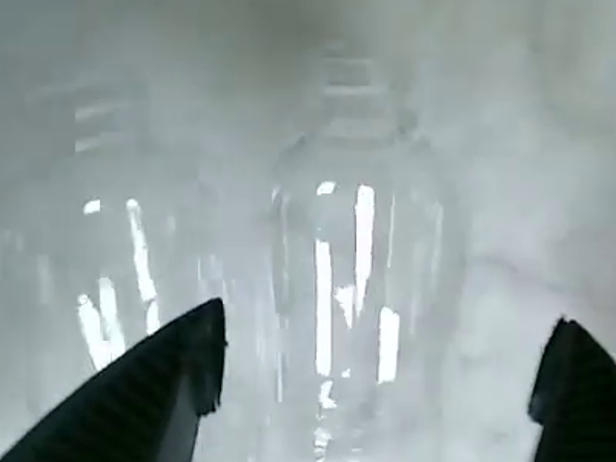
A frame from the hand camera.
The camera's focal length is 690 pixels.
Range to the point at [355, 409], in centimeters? 17.5 cm
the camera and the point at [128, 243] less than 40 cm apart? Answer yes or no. Yes
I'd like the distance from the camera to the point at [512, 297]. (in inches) 6.7 in
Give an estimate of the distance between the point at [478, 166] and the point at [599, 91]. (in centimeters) 3.1 cm
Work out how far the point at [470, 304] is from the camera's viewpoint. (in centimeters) 17.0 cm
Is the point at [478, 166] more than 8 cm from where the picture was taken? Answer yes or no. Yes
